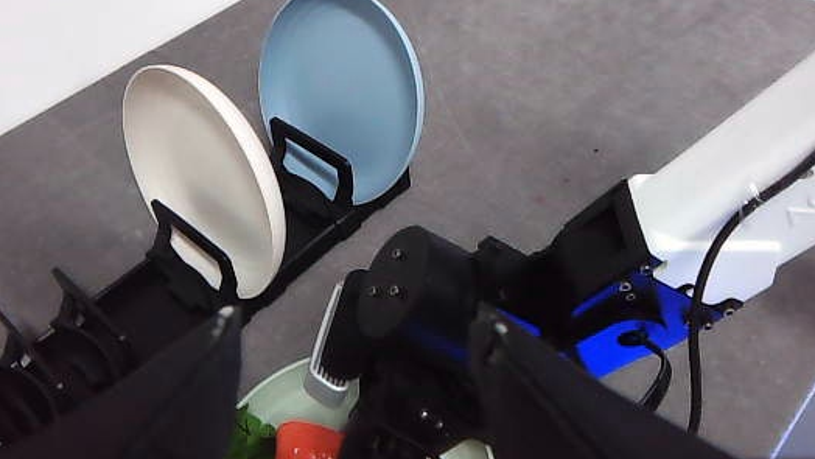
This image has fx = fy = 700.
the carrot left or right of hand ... Left.
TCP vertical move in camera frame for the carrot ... Down.
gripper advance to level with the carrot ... 26.9 cm.
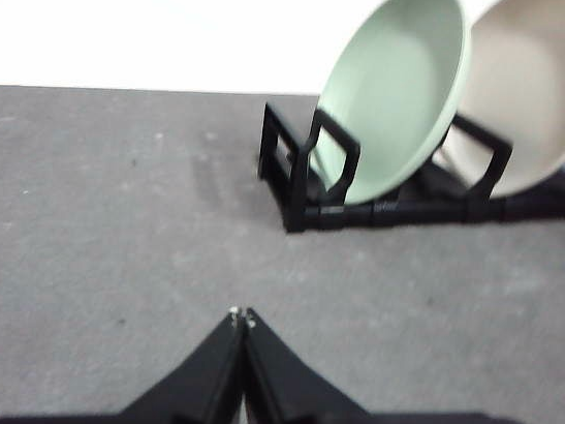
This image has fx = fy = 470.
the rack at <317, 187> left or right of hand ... Right.
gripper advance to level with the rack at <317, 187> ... 29.8 cm.
